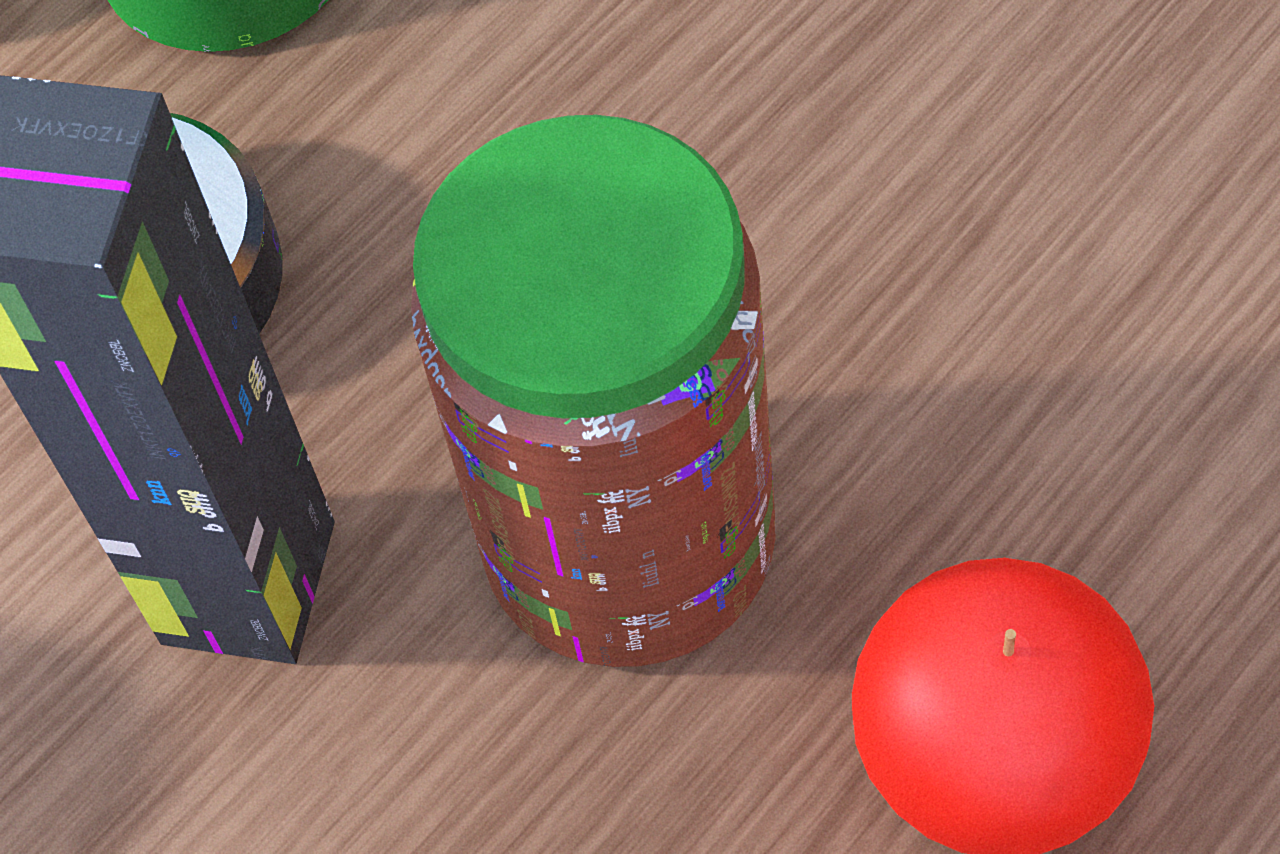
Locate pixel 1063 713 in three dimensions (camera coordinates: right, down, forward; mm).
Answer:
(99, 67, 592)

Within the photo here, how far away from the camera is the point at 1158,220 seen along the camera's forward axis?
0.731 meters

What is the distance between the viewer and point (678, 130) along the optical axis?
0.759 metres

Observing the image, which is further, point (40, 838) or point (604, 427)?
point (40, 838)

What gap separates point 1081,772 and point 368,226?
0.280 metres

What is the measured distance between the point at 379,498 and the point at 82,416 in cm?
14.7

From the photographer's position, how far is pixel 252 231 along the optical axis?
2.339ft

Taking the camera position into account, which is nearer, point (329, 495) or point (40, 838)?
point (40, 838)

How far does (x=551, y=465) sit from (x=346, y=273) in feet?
0.630

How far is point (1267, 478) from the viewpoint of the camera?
0.688 m

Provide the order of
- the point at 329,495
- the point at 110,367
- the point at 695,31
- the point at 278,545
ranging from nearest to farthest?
the point at 110,367 → the point at 278,545 → the point at 329,495 → the point at 695,31

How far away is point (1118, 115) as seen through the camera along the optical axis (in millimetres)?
750

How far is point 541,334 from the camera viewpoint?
55.3cm

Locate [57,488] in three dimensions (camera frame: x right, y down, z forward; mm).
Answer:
(-165, 17, 716)

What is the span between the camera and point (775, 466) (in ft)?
2.302

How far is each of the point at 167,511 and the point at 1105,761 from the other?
0.232 metres

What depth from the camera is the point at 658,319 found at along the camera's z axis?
1.813 feet
